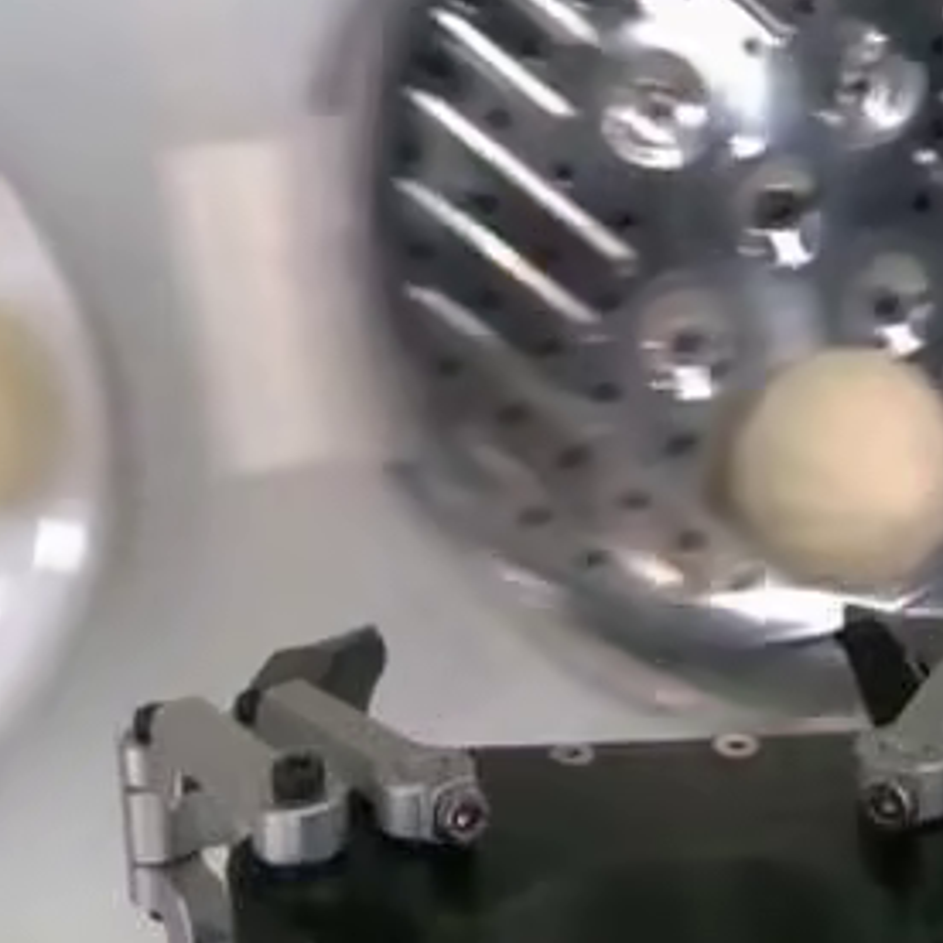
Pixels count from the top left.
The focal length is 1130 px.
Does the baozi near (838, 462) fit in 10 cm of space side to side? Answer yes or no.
yes
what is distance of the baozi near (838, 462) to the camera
34.2 cm
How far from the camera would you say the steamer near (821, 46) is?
36.7 cm
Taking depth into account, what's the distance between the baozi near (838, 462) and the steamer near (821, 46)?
13.6 cm
